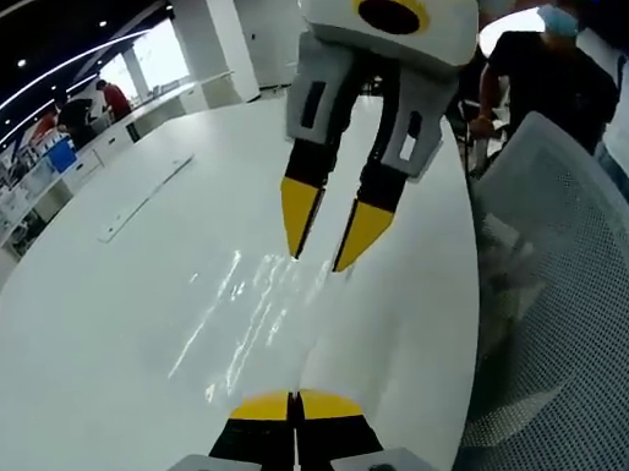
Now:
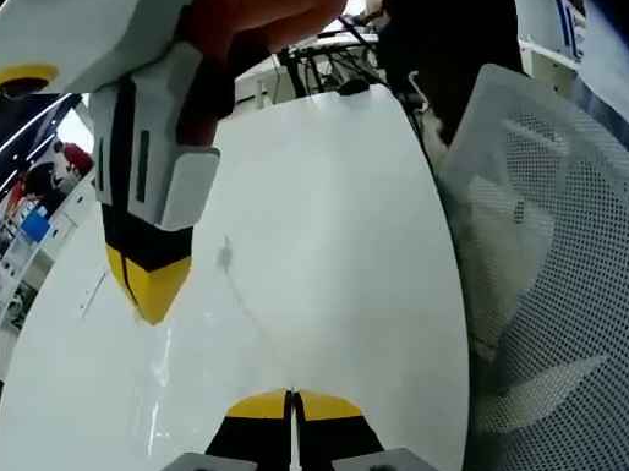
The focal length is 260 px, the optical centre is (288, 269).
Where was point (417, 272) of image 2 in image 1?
[445, 273]
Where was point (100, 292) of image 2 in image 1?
[131, 224]
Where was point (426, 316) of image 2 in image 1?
[447, 308]
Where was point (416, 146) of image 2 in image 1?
[459, 176]
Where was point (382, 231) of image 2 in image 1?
[421, 235]
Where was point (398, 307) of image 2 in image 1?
[426, 296]
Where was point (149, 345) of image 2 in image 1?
[183, 281]
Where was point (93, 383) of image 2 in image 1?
[105, 308]
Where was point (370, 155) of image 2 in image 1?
hidden
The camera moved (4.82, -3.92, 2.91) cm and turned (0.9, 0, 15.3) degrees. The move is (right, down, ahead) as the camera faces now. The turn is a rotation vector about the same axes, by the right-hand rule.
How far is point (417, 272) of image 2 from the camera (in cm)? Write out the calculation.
Same point in image 1: (445, 273)
Lens distortion: too large to triangulate
Estimated depth ≈ 21.7 cm
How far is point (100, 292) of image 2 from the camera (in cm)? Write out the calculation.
Same point in image 1: (131, 224)
Lens distortion: too large to triangulate
Estimated depth ≈ 40.4 cm
